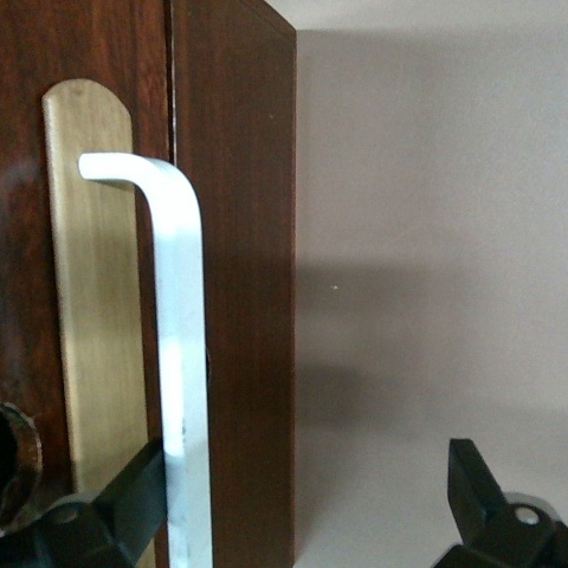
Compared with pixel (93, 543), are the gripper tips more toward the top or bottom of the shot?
Top
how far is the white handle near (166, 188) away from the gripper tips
Approximately 0.11 m
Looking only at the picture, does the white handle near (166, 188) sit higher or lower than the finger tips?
Higher
